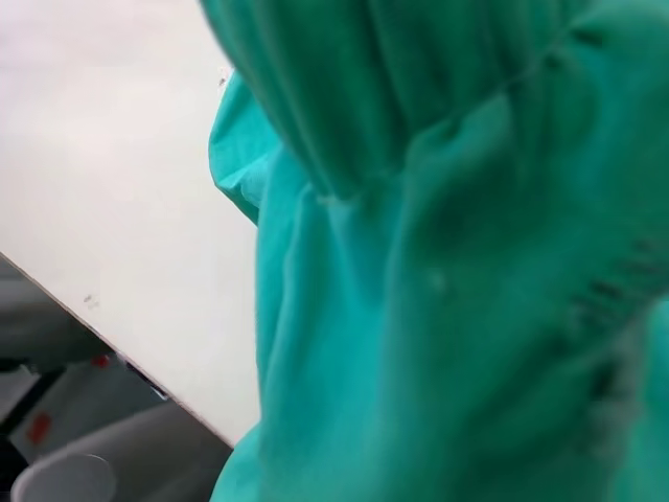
### What's the distance from my viewpoint to the point at <654, 271>? Use m.
roughly 0.057 m

### Say the depth of the point at <538, 279>. Use m.
roughly 0.058 m

### Between the point at <560, 469> and the point at <183, 347>, what's closest to the camera?
the point at <560, 469>

### From the camera's viewpoint, is the point at <207, 268> closer in than the point at <489, 303>? True or false?
false

### How far into the scene is the point at <464, 114>, counting from the camera? Use m.
roughly 0.056 m

### What's the 3D distance the point at <654, 271> to the point at <489, 303>? Use m.
roughly 0.026 m

